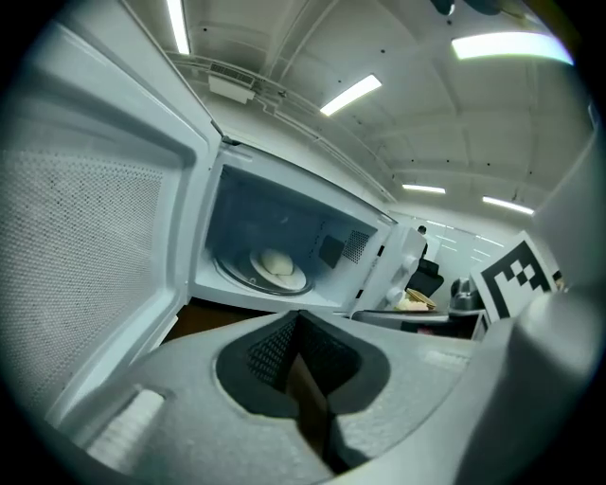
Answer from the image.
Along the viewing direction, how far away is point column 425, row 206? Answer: 3692 mm
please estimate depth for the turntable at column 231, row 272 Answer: 242 mm
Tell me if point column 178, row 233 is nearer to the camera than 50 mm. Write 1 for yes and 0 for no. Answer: 0
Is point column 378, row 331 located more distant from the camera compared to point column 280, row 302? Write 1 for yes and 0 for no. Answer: 0
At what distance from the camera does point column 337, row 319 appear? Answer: 89 mm
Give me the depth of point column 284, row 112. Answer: 2474 mm
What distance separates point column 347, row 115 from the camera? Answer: 2675 mm
